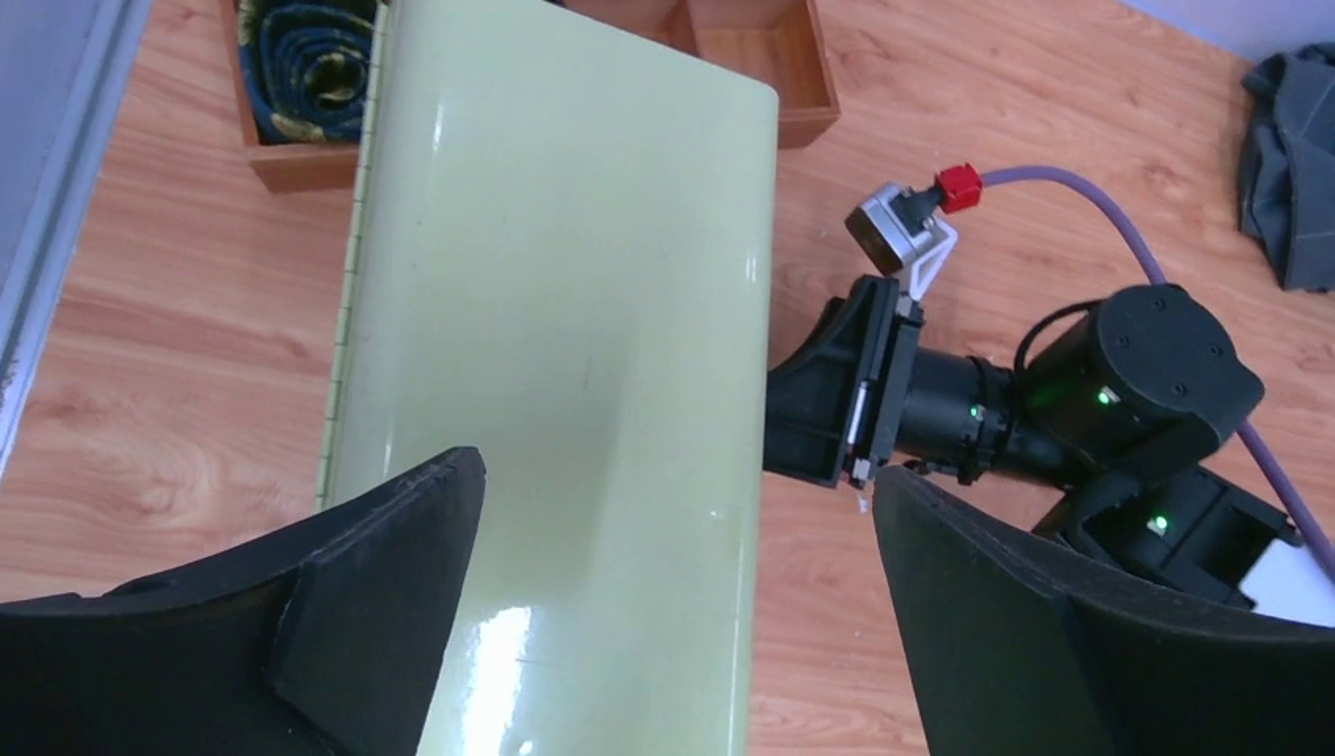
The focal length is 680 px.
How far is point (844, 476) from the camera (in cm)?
33.8
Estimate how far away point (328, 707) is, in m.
0.086
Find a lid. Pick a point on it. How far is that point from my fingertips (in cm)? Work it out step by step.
Where the fingertips would meet: pixel (676, 470), depth: about 14.9 cm
Lid: pixel (553, 322), depth: about 22.5 cm
Forward = object depth - fingertip depth = 22.5 - 14.9 = 7.6 cm
Right of the fingertips: about -4.1 cm
Down from the fingertips: about -3.9 cm
Total distance = sqrt(forward^2 + right^2 + down^2) = sqrt(7.6^2 + (-4.1)^2 + (-3.9)^2) = 9.5 cm
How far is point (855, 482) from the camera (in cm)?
33.0
